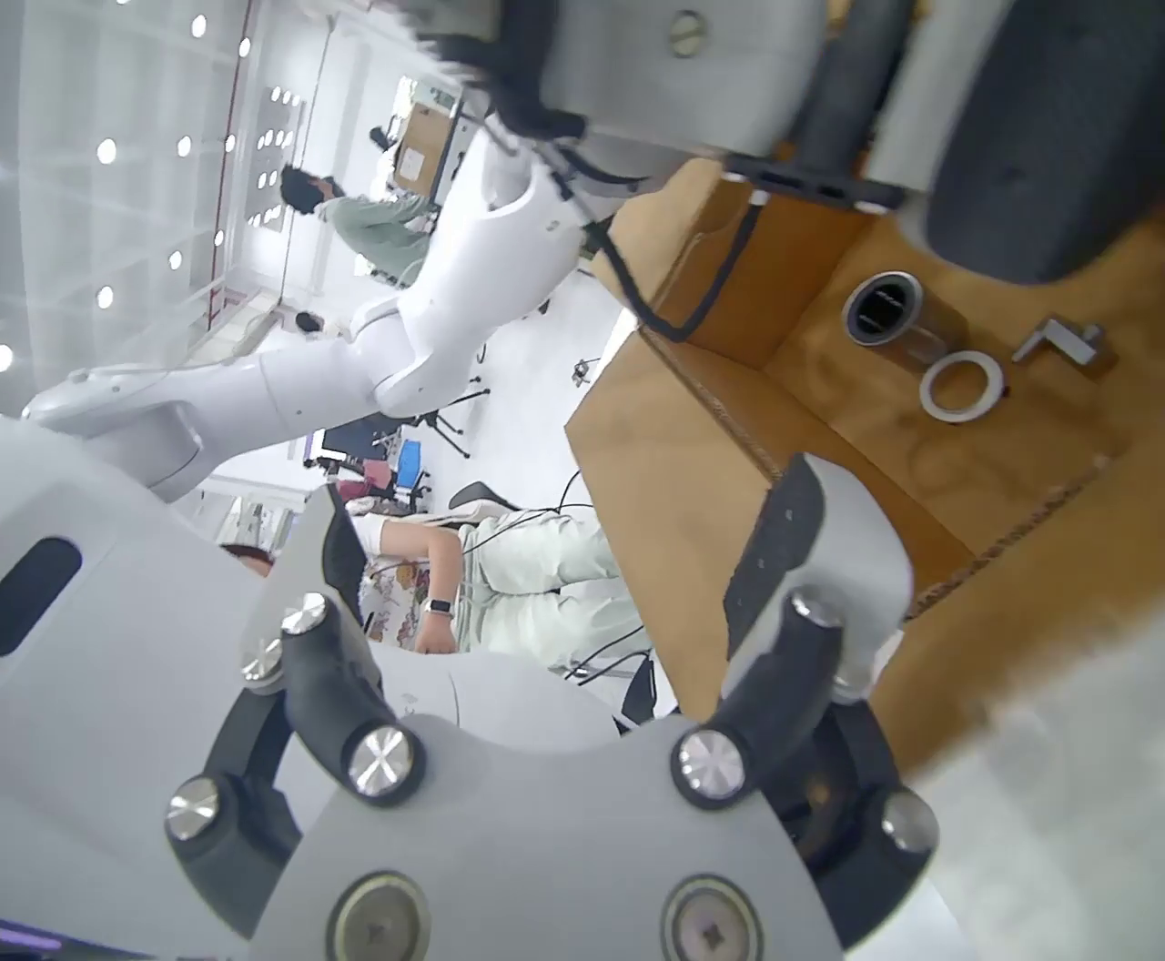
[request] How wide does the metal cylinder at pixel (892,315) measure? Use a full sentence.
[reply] The width of the metal cylinder at pixel (892,315) is 0.047 m.
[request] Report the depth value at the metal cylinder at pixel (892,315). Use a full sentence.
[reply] In camera coordinates, the metal cylinder at pixel (892,315) has a depth of 0.283 m.
